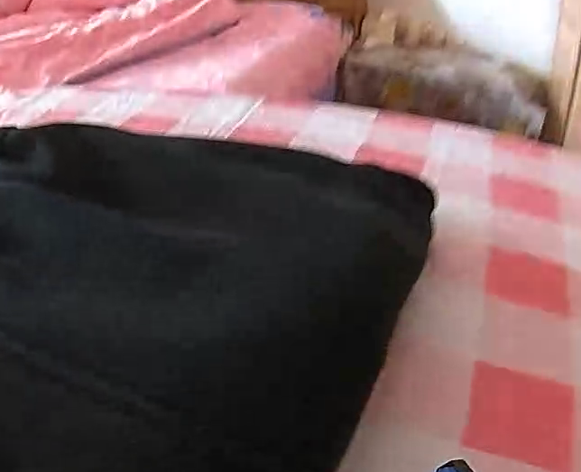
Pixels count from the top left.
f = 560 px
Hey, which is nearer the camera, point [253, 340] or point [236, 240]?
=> Point [253, 340].
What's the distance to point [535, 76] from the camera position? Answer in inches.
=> 64.7 inches.
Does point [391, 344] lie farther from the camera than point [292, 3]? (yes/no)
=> No.
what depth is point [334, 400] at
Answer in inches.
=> 7.1 inches.
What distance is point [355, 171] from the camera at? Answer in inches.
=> 12.1 inches.
